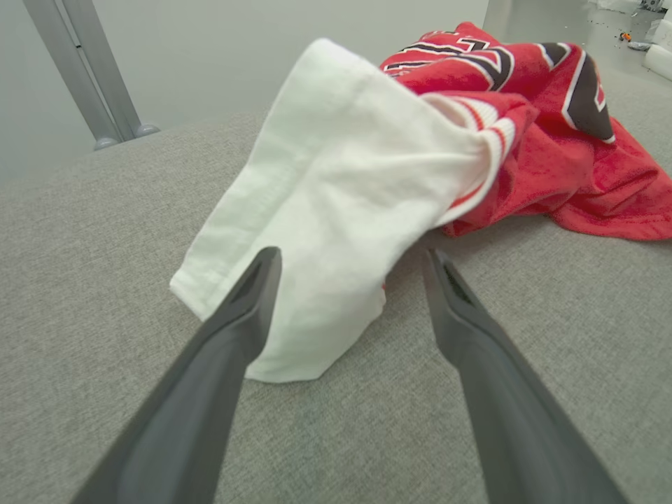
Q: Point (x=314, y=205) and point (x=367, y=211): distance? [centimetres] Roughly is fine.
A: about 2 centimetres
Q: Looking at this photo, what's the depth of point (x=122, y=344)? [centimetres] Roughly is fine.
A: about 15 centimetres
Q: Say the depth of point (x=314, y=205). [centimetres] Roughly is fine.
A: about 10 centimetres
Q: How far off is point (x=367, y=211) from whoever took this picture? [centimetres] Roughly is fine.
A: about 9 centimetres
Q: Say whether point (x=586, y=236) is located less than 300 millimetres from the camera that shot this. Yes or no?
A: yes
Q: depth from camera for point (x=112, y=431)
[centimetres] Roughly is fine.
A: about 13 centimetres
